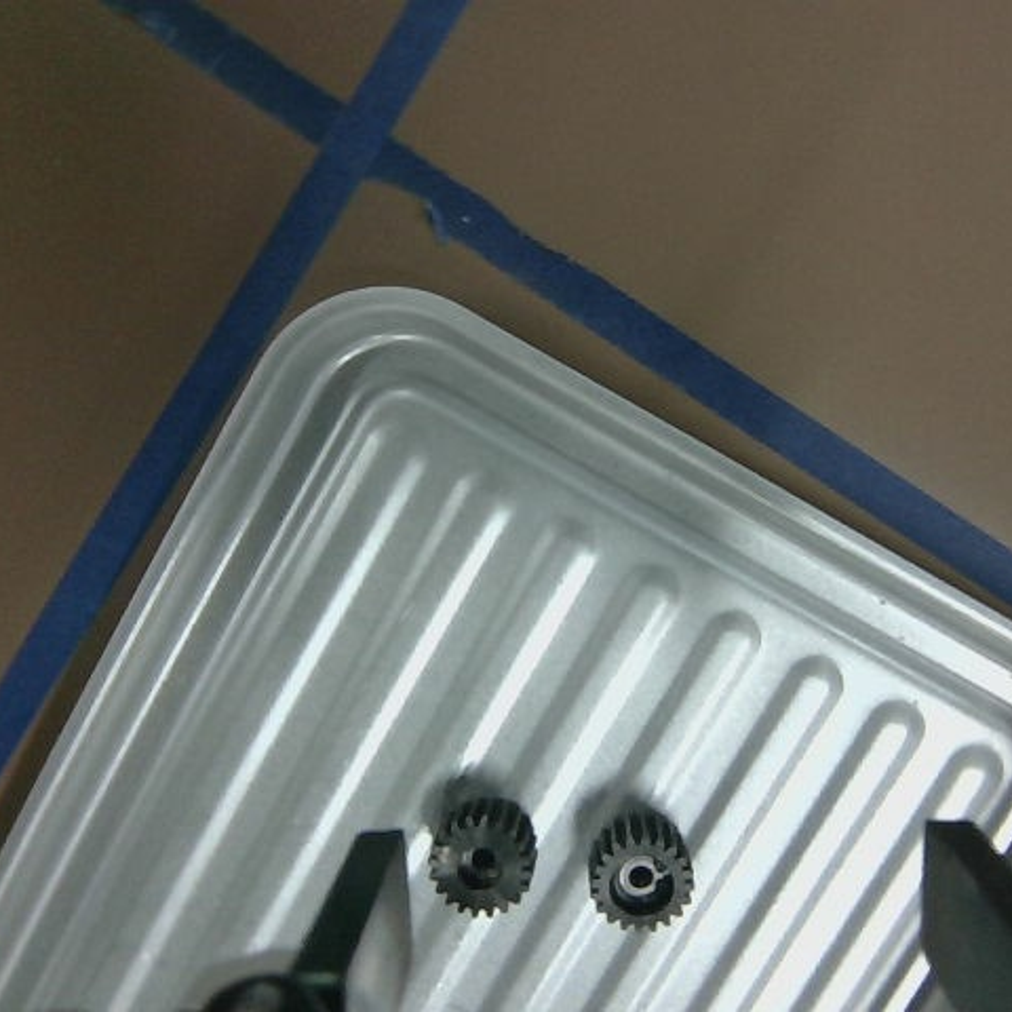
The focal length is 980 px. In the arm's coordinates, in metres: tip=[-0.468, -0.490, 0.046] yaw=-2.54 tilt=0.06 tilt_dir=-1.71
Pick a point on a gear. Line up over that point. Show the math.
Gear: at (483, 854)
Going straight down, the gripper lands at: (637, 767)
Error right in the image ≈ -0.033 m
Error up in the image ≈ -0.016 m
Image right, in the arm's axes = (cos(yaw), sin(yaw)) = (cos(-2.54), sin(-2.54)) = (-0.824, -0.566)
Image up, in the arm's axes = (-sin(yaw), cos(yaw)) = (0.566, -0.824)
Move = error right · image right + error up · image up = -0.033 · (-0.824, -0.566) + (-0.016) · (0.566, -0.824) = (0.018, 0.032) m
Target = tip + move = (-0.468, -0.490) + (0.018, 0.032) = (-0.450, -0.458) m
Length of the move = √(0.018² + 0.032²) = 0.037 m
Lined up before the move (within 0.02 m)? 0.037 ≥ 0.02, so no
